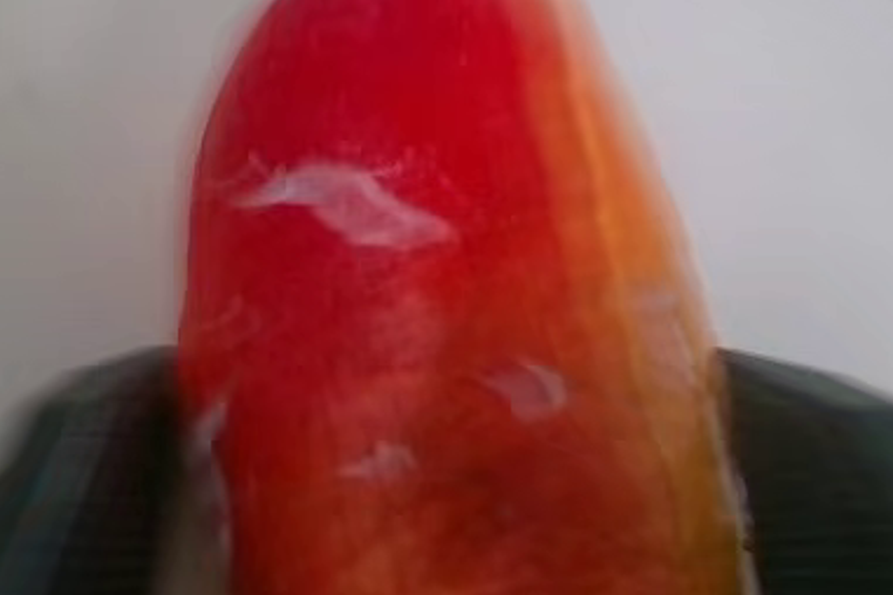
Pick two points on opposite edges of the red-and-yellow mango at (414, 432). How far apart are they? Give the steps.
Actual span ≈ 4.3 cm
Endpoints: (218, 461), (717, 390)
Span in pixels = √((717 − 218)² + (461 − 390)²) = 504 px
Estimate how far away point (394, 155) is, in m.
0.077
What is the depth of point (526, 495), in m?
0.070
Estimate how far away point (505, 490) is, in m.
0.070
